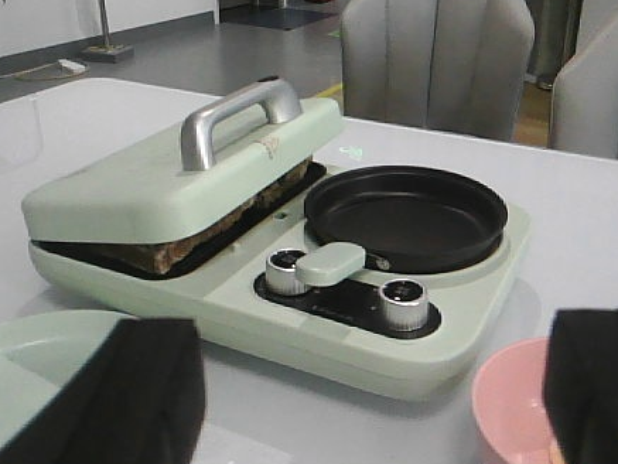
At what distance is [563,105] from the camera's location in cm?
121.2

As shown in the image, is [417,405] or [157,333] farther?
[417,405]

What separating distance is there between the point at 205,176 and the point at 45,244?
0.154m

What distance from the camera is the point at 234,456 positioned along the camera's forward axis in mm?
437

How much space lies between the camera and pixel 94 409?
0.088m

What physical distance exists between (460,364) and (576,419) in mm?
341

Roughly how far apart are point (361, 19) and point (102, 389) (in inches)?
68.35

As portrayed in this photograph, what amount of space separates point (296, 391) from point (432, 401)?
0.301 feet

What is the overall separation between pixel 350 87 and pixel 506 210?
4.226 feet

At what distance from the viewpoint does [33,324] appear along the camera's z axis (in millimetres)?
528

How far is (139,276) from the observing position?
0.505 metres

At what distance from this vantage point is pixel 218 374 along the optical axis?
1.649 ft

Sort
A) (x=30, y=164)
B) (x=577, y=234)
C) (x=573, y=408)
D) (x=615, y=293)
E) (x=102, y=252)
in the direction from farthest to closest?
1. (x=30, y=164)
2. (x=577, y=234)
3. (x=615, y=293)
4. (x=102, y=252)
5. (x=573, y=408)

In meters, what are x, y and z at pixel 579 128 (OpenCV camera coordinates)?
(0.489, -0.187, 1.224)

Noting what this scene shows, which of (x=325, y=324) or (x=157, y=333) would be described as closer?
(x=157, y=333)

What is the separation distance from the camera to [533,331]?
0.536m

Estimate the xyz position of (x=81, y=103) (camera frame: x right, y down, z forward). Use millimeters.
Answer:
(-342, -194, 1070)

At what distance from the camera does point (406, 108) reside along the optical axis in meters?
1.847

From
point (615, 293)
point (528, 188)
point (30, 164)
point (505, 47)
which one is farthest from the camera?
point (505, 47)

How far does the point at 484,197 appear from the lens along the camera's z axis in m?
0.579

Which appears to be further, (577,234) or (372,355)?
(577,234)

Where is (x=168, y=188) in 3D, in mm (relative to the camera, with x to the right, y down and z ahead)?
(-94, -29, 476)

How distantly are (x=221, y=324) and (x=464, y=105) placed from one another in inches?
57.30
